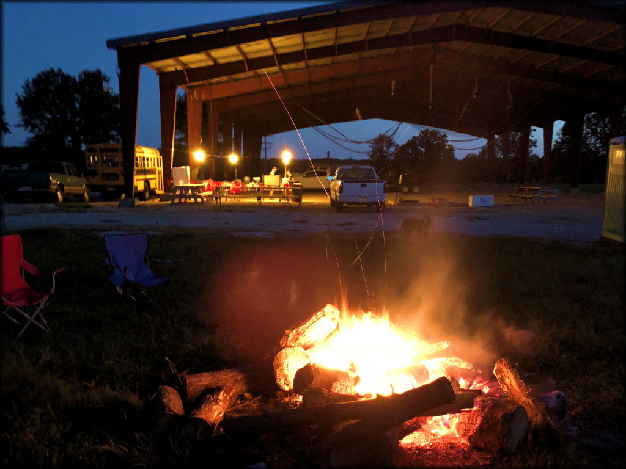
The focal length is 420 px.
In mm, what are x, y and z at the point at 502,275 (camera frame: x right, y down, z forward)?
(2637, 573, 5898)

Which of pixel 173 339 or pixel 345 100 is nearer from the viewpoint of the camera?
pixel 173 339

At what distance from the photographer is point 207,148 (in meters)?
34.1

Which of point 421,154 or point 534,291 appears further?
point 421,154

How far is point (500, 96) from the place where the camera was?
22453mm

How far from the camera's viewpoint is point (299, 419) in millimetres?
2605

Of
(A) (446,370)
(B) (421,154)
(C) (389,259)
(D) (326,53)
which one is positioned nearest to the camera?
(A) (446,370)

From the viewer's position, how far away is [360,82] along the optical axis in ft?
74.9

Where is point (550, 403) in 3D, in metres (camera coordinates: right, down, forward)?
(1.60, 1.14, 2.86)

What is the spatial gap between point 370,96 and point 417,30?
27.2 feet

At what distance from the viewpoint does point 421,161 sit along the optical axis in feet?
84.5

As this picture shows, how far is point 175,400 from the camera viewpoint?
9.33 feet

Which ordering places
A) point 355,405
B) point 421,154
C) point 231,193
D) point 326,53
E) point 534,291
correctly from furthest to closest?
point 421,154, point 231,193, point 326,53, point 534,291, point 355,405

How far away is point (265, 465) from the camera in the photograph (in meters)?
2.38

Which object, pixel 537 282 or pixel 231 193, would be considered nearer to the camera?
pixel 537 282

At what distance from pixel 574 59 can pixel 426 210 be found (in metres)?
9.68

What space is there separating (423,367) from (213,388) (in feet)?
5.16

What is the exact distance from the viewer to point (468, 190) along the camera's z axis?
87.9ft

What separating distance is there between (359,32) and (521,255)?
12.2m

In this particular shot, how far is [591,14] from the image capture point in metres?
13.0

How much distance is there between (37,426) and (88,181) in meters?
18.7

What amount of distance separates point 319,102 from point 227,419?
2491 centimetres

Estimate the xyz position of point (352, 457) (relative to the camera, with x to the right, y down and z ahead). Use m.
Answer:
(0.22, 1.26, 2.40)
